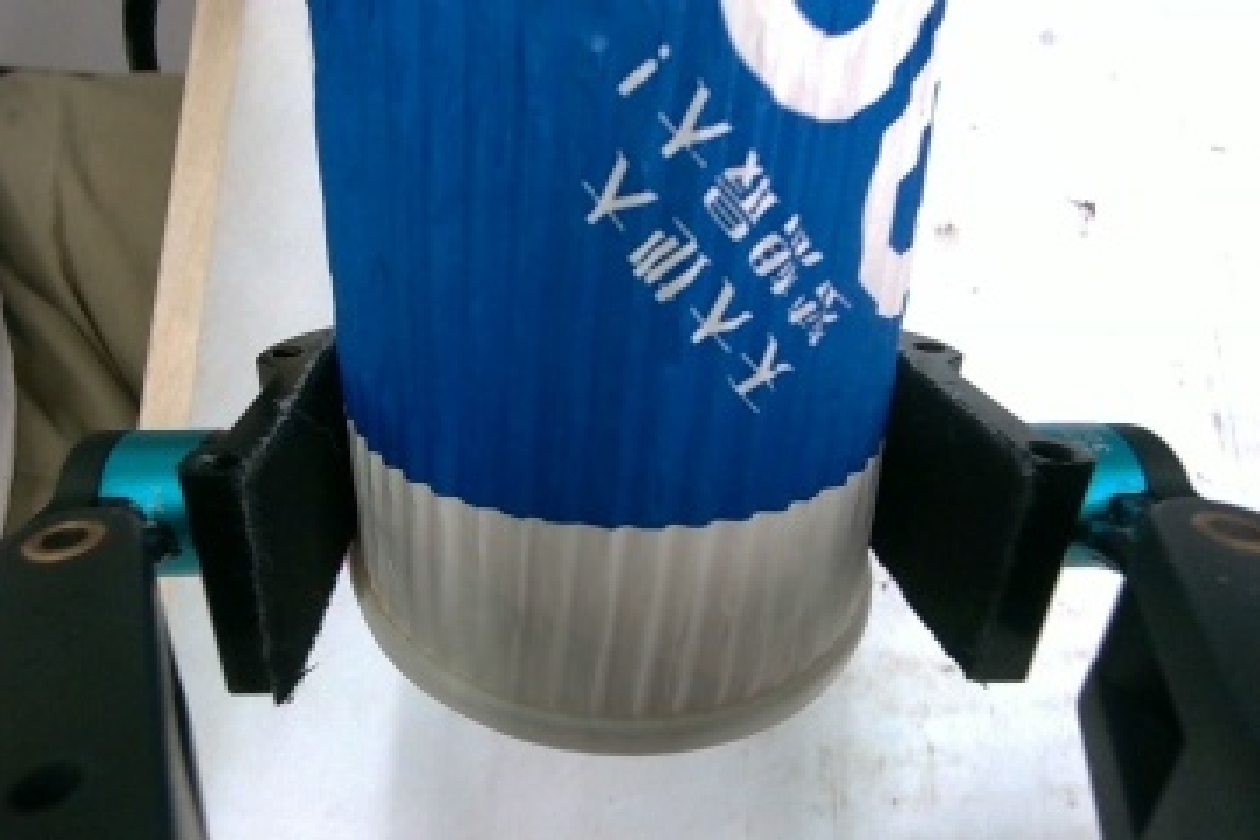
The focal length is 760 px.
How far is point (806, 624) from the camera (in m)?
0.09
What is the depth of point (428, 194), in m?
0.07
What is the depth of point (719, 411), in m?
0.07
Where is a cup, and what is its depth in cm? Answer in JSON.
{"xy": [603, 264], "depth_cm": 6.6}
